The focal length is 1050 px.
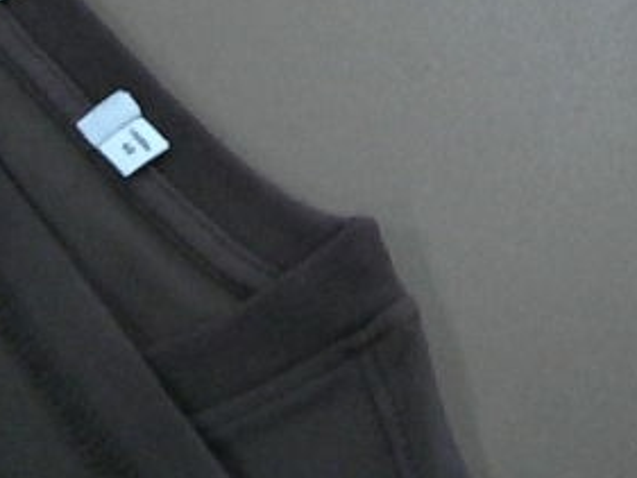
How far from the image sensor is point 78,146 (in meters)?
0.237

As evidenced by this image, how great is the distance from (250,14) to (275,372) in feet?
0.275

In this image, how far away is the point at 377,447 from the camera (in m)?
0.208

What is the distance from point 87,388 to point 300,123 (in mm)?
72

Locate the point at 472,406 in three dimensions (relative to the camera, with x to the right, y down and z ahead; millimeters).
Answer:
(30, 33, 207)

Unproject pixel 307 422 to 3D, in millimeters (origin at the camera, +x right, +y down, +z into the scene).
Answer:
(-2, 36, 212)

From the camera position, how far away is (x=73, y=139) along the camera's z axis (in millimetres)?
238

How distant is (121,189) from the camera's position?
23.3cm

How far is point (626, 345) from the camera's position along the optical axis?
0.205 m

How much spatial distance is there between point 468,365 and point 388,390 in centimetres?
1.7

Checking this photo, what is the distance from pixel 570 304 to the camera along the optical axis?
0.209m

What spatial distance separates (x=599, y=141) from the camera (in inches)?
8.59

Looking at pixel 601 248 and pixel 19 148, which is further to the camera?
pixel 19 148

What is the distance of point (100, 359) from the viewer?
22.2 cm

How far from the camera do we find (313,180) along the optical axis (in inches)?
8.95

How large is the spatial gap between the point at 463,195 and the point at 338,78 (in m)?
0.040

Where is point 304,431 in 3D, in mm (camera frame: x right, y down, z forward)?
(-3, 38, 211)

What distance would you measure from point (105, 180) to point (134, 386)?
0.154ft

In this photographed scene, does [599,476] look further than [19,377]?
No

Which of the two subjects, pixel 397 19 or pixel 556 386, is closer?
pixel 556 386
